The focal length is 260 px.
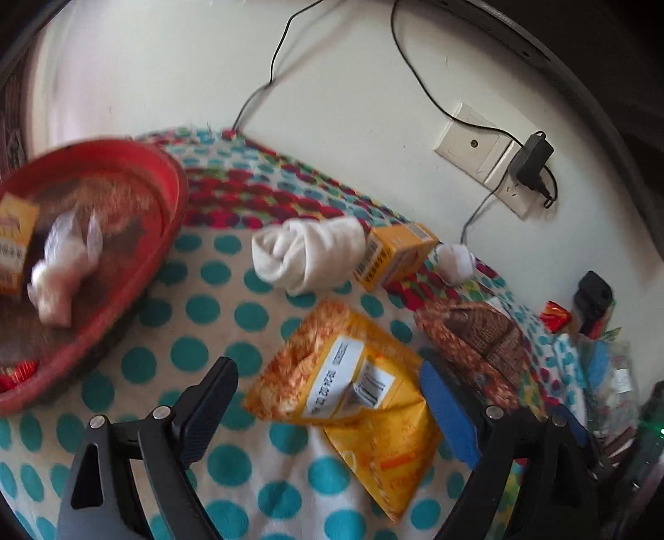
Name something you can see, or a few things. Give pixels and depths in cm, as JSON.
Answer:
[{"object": "yellow snack packet", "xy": [353, 394], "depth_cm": 11.1}, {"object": "yellow box", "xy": [394, 253], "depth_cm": 19.7}, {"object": "rolled white sock", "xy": [307, 253], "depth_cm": 16.3}, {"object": "brown packet", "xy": [477, 337], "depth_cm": 16.7}, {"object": "red basket", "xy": [165, 232], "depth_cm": 13.8}]

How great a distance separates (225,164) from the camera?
0.288m

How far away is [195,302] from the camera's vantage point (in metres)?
0.158

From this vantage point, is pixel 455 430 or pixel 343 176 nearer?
pixel 455 430

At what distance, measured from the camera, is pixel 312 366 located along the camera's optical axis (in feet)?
0.357

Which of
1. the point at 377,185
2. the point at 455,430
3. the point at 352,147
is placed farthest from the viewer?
the point at 377,185

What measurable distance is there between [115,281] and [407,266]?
0.251 m

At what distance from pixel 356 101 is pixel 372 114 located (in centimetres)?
2.9

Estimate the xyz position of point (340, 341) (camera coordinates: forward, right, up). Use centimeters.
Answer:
(11.2, 0.6, -2.4)

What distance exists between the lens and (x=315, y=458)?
12.2cm

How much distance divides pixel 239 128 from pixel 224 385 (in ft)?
1.320

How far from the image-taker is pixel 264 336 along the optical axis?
164mm

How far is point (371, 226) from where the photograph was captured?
1.015ft

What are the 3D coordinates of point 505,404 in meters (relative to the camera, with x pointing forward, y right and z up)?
(0.146, 0.138, -0.092)

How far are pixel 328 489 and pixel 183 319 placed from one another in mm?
137

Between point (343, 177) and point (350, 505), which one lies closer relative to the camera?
point (350, 505)

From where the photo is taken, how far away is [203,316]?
0.507 feet

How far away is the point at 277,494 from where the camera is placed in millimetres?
101
